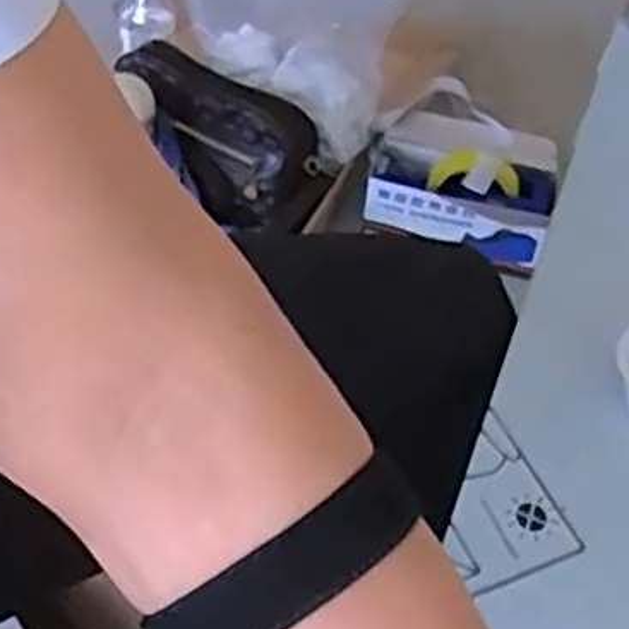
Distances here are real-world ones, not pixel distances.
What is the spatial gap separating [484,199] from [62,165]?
0.922m

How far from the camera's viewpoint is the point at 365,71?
1172 mm

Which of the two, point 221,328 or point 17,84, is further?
point 221,328

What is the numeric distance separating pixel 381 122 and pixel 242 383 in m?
0.999

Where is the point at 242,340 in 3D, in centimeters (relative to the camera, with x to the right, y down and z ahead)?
(-1.8, 0.6, 26.4)

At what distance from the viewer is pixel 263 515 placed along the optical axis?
0.261m

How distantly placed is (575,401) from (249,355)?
309mm

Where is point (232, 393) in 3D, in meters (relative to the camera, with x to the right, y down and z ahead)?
(-0.020, 0.019, 0.260)

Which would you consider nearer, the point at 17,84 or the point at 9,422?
the point at 17,84

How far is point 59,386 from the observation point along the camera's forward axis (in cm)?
25.3

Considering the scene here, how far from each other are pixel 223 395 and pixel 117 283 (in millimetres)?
39

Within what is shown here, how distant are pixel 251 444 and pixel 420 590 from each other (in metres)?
0.058

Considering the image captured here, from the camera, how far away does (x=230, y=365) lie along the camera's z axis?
26.1 cm

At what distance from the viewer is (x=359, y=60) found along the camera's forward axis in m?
1.173

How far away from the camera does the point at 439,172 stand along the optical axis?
1.151 m

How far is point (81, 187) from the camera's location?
23.2 cm

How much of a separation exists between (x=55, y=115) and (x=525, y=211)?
0.951 m

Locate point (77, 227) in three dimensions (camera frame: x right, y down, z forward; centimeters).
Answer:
(-5.3, -2.0, 23.4)

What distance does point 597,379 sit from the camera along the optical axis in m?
0.542

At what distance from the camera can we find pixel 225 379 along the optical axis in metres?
0.259
